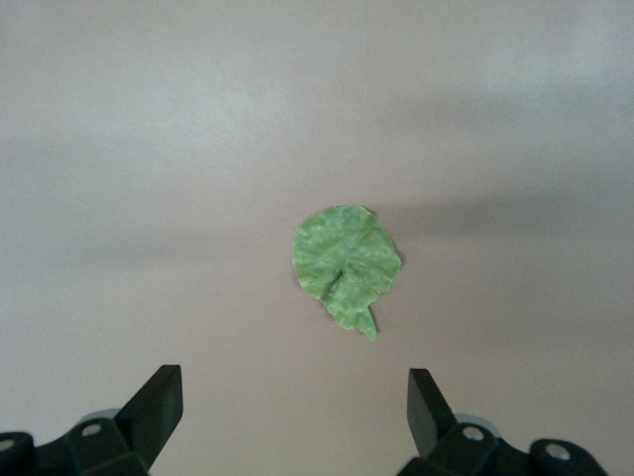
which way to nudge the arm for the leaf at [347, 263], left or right right
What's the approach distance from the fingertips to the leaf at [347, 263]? 23.1 centimetres
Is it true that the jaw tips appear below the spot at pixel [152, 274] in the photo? yes
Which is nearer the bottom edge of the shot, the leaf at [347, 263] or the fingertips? the fingertips
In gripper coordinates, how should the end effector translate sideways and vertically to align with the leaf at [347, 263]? right 3.8 centimetres / up 2.1 centimetres
